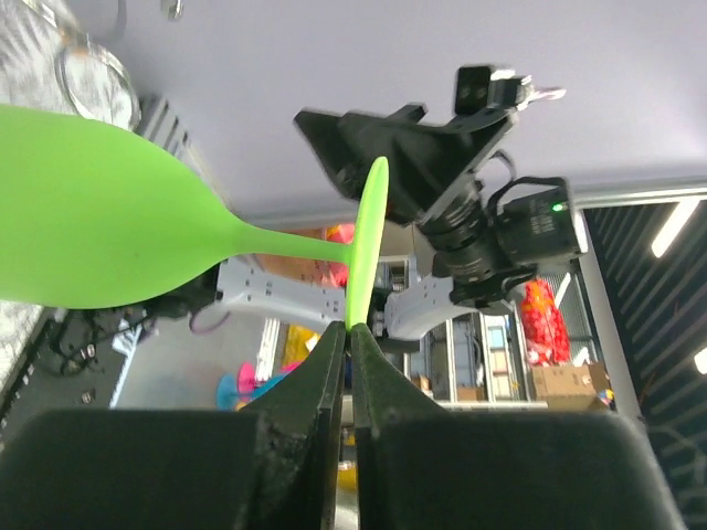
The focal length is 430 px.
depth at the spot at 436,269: 49 cm
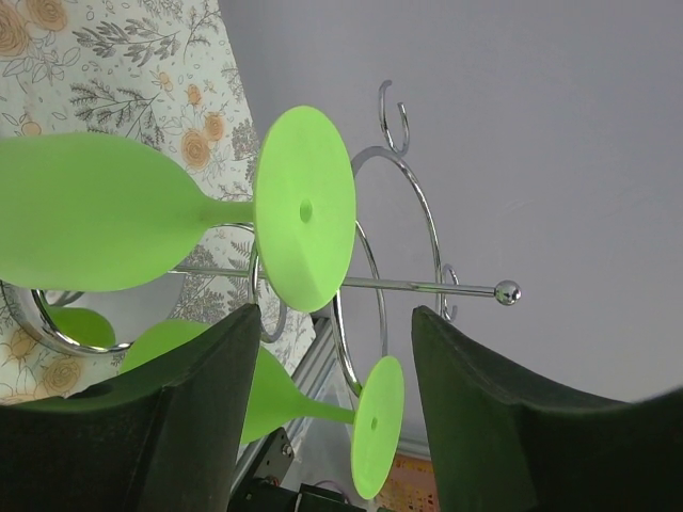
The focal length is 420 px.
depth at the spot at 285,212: 14 cm
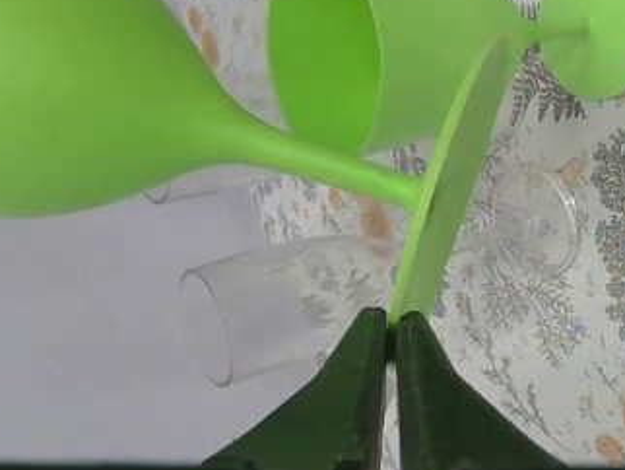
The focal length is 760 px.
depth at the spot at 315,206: 66 cm
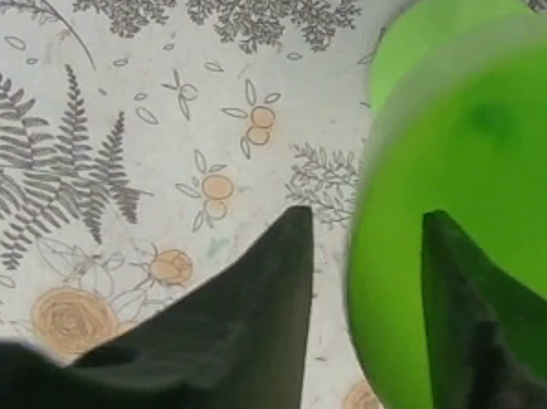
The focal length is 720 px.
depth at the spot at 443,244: 12 cm
